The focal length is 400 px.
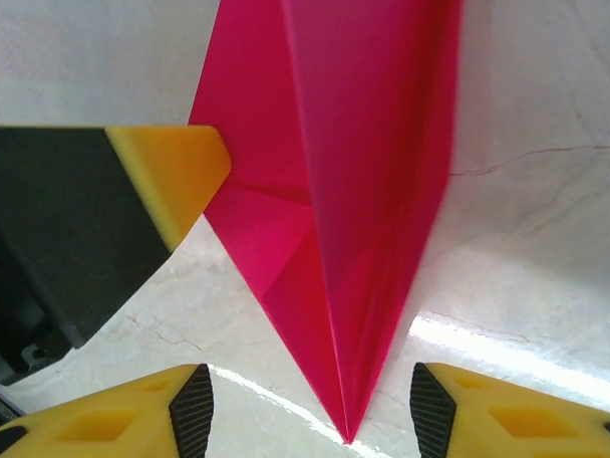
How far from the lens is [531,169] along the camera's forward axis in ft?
0.373

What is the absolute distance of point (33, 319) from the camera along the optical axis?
0.103 meters

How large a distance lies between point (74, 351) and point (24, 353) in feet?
0.647

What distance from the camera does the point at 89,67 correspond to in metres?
0.199

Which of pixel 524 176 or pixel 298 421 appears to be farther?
pixel 298 421

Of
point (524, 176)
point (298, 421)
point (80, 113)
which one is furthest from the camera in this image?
point (80, 113)

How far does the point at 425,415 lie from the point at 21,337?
10.3 centimetres

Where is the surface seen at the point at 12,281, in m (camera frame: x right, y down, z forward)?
(-0.073, 0.013, 0.097)

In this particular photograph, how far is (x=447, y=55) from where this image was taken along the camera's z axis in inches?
4.56

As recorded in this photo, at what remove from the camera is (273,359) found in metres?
0.181

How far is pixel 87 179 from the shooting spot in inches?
3.68

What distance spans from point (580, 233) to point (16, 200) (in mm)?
145

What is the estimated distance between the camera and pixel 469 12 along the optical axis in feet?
0.371

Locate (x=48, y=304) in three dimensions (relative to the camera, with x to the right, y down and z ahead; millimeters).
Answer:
(-62, 18, 94)

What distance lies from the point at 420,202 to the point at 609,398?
81mm

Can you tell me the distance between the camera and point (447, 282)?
0.133 meters

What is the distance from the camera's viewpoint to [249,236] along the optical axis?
0.133 metres

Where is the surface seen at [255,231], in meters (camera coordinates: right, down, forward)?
(-0.016, 0.001, 0.132)

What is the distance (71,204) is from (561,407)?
0.109 meters

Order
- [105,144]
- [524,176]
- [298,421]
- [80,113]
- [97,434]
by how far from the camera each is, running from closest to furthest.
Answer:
[97,434], [105,144], [524,176], [298,421], [80,113]

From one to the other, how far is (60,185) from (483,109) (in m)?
0.115

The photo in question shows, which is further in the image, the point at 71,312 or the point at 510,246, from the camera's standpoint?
the point at 510,246

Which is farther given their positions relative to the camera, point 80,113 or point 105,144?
point 80,113
